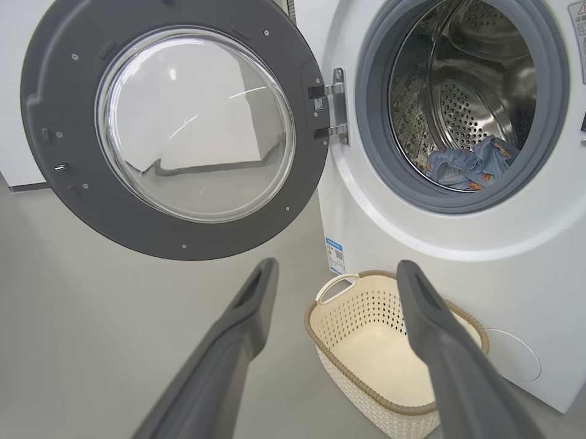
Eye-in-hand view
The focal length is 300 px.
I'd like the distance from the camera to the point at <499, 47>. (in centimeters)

55.3 cm.

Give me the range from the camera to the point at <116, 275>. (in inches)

39.0 in.

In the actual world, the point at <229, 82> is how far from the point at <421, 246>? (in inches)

16.3 in.

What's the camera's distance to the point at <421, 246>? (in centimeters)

52.0 cm.

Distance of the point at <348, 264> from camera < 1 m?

Yep.

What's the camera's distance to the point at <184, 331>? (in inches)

28.6 in.

